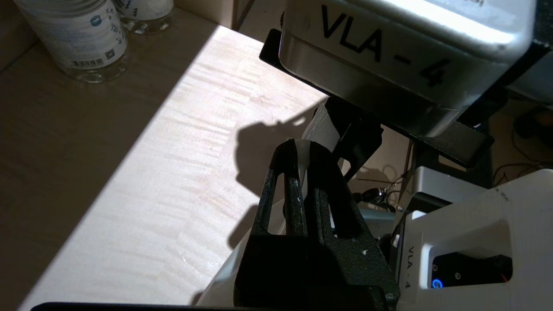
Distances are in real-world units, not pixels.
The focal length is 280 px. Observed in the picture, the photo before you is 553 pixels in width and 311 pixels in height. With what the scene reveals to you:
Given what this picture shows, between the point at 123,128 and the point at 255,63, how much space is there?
166 mm

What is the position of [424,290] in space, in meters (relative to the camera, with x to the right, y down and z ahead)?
(0.189, 0.167, 0.357)

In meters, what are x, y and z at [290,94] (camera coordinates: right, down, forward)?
(0.015, -0.076, 0.329)

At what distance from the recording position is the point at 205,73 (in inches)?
12.47

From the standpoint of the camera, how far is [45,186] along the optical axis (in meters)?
0.23

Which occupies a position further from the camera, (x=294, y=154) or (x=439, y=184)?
(x=439, y=184)

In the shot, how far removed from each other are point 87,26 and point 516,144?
1.84 m

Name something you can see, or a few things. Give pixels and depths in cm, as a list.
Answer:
- thin white sheet (318,128): 13.3 cm
- bottles (81,39): 23.9 cm

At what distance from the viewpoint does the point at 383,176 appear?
120.4 centimetres

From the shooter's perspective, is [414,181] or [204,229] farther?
[414,181]

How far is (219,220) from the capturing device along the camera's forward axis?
25.0cm

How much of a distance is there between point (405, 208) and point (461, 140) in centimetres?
40.4

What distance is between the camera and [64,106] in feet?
0.87

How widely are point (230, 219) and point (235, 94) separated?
0.14m

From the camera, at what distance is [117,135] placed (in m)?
0.27

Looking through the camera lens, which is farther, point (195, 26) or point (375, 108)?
point (195, 26)

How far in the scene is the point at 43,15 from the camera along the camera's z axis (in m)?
0.22

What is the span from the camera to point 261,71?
13.19 inches
